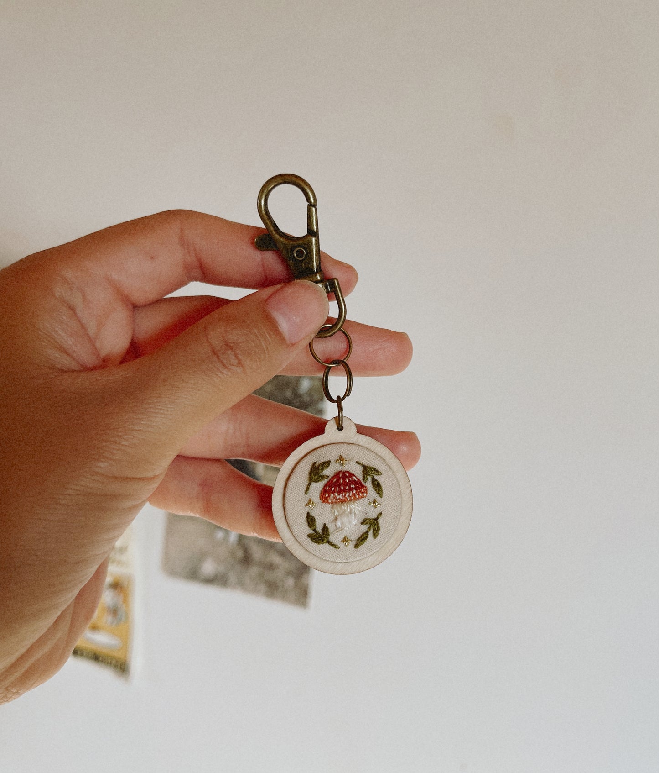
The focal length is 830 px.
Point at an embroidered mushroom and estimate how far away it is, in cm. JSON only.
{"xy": [343, 498], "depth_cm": 24.3}
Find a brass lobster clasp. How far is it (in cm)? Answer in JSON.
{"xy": [299, 246], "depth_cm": 23.8}
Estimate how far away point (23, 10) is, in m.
0.300
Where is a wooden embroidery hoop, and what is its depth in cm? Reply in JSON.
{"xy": [331, 440], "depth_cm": 25.2}
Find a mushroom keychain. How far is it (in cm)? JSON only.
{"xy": [339, 462], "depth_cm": 24.8}
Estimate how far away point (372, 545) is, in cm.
24.3
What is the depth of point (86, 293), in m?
0.258
